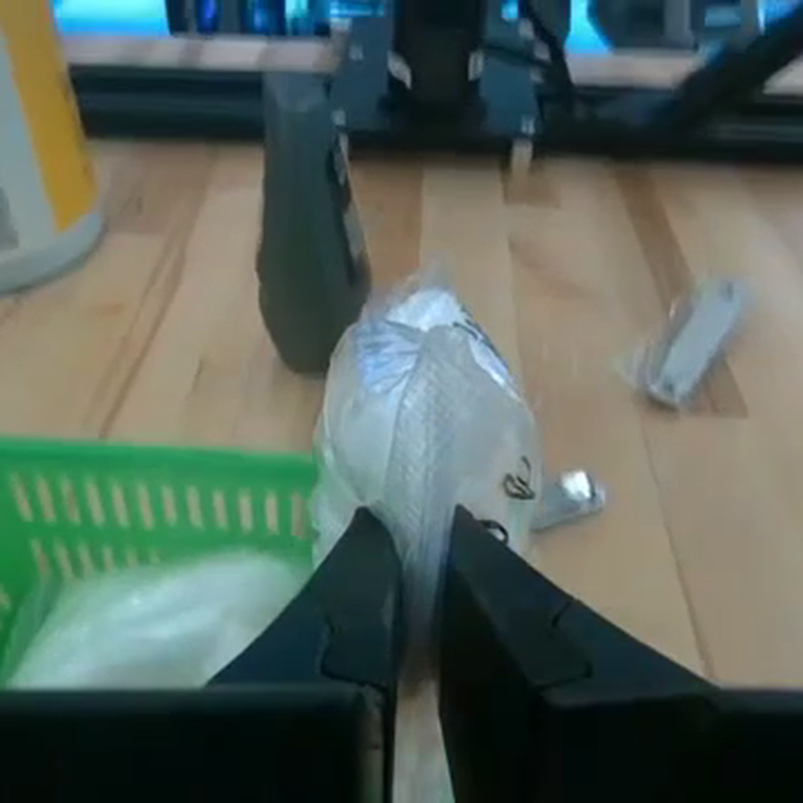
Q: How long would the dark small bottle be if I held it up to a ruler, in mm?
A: 110
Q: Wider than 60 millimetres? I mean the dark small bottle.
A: No
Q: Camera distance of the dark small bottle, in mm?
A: 262
